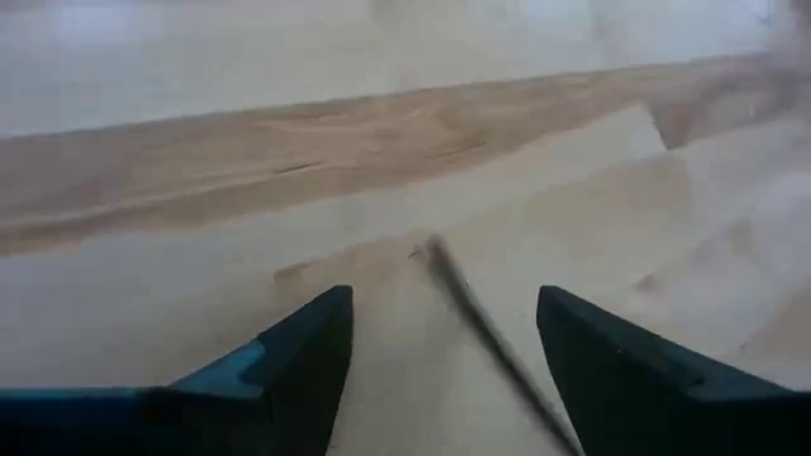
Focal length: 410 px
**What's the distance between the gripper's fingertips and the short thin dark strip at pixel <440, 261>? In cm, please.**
1.7

